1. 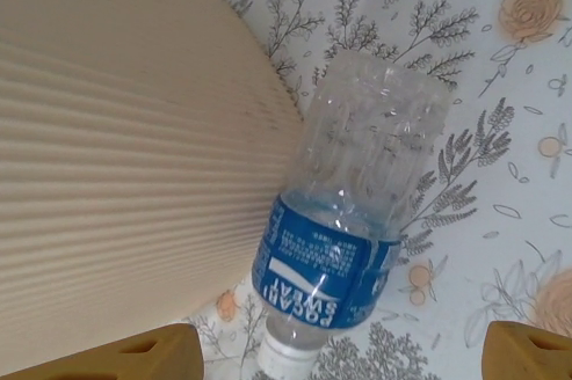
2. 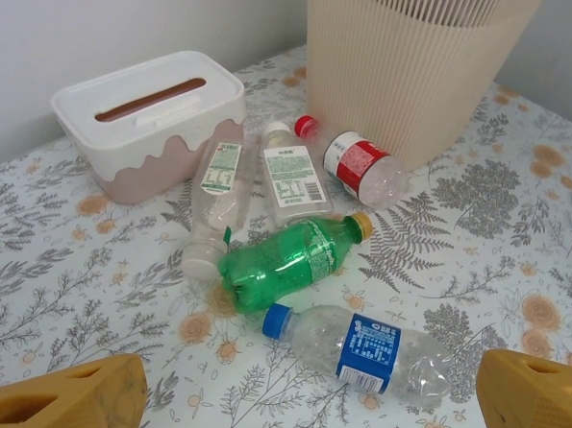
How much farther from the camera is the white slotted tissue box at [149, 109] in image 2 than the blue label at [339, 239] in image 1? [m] 0.211
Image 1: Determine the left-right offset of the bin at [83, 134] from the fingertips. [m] 0.082 to the left
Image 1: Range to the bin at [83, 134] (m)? 0.144
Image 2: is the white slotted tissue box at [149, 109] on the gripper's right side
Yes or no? No.
